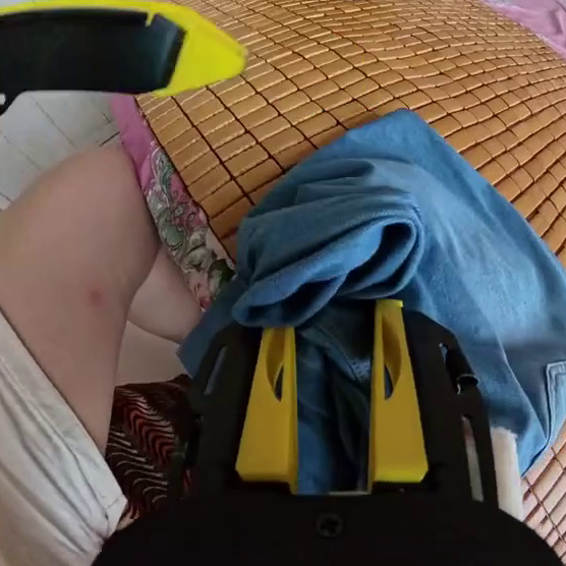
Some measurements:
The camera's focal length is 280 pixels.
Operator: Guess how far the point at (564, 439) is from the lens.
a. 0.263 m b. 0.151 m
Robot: b
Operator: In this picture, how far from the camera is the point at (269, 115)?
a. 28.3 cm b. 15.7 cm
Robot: a
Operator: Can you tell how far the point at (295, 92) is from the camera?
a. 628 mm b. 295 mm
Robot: b
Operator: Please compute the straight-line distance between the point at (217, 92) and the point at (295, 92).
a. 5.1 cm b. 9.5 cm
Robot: b
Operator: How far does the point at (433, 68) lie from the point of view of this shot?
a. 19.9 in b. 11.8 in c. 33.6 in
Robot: b
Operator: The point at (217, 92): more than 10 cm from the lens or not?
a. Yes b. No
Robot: a
